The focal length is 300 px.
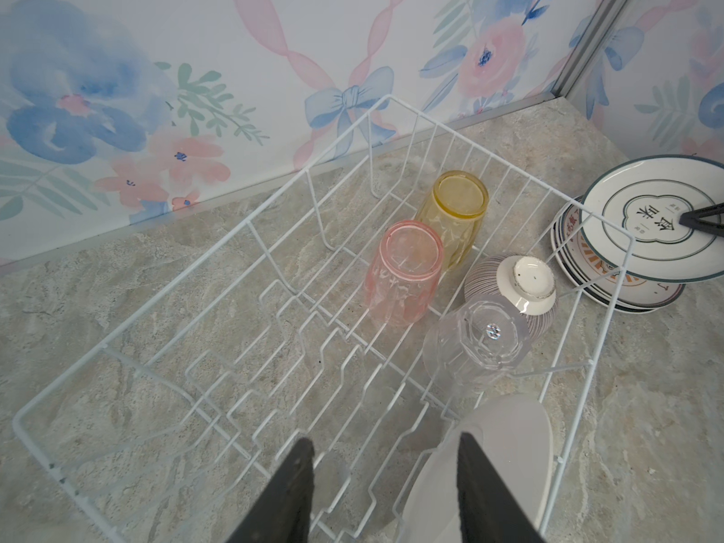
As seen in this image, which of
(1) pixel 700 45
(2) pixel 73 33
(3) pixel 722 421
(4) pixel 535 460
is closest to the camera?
(4) pixel 535 460

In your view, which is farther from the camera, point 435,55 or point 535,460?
point 435,55

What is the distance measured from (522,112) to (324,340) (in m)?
0.559

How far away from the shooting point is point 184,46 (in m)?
0.323

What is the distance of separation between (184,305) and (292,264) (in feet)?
0.434

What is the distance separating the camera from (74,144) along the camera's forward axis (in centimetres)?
34.1

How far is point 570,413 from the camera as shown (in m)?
0.337

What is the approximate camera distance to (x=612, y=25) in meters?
0.546

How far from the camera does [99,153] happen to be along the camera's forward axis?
0.359m

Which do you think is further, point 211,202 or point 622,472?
point 211,202

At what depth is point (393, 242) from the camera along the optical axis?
0.967 feet

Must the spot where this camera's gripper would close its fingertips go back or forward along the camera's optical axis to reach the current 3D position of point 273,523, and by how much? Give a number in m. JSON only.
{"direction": "back", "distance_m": 0.029}

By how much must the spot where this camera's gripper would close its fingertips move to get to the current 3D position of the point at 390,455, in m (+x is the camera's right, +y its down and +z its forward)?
(0.025, 0.126, 0.216)

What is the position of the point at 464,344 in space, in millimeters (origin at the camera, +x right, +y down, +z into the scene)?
(88, 59, 254)

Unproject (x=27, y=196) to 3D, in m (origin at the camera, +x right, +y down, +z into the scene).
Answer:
(-0.364, -0.076, 0.358)

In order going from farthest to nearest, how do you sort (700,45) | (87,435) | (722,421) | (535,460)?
(700,45)
(722,421)
(87,435)
(535,460)

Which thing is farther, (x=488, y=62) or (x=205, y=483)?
(x=488, y=62)

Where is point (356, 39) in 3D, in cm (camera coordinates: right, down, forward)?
(-0.5, -27.4, 39.3)

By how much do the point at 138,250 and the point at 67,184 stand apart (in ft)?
0.300

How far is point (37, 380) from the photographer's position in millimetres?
329

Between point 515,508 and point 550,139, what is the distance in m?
0.648

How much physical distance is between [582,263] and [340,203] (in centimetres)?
34.8

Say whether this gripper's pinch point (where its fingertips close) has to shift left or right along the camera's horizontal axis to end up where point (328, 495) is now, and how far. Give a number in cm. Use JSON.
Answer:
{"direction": "left", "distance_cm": 3.6}

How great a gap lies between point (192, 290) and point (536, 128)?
2.072 feet

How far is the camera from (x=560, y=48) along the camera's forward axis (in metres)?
0.578

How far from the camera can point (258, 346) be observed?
13.98 inches

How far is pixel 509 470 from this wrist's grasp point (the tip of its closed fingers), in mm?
118
